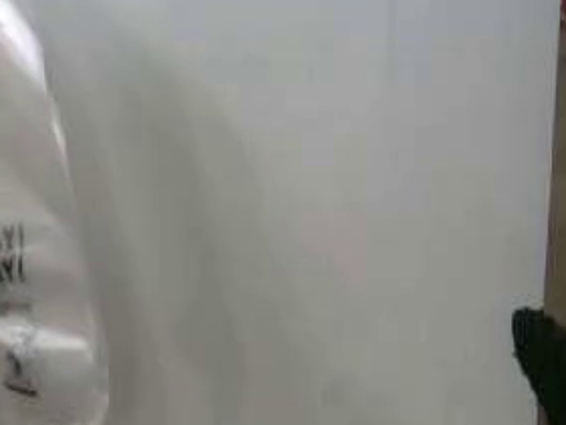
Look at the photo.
Would point (x=387, y=186) be more than 100 centimetres from the camera in this shot?

No.

camera to point (x=500, y=389) distance pls
No need to be exact. Don't use digits.

Sixty centimetres.

Estimate, in the real 3D scene, the distance from point (x=373, y=395) to point (x=180, y=285). No need to be exact. Don't use digits.

Nineteen centimetres.

Need depth of point (x=472, y=142) from the camera. No need to be exact. Don't use digits.

Fifty-four centimetres.

Need depth of point (x=373, y=395) from the camera. No need to be exact. Don't use digits.

Fifty-nine centimetres.

